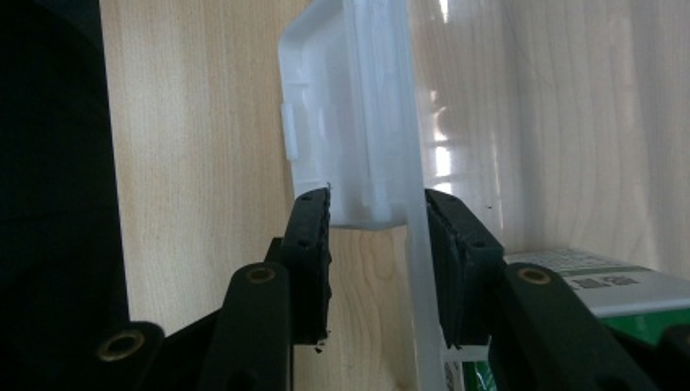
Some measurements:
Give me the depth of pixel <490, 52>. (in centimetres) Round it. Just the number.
17
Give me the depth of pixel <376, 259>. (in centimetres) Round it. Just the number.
17
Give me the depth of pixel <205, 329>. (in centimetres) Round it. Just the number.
7
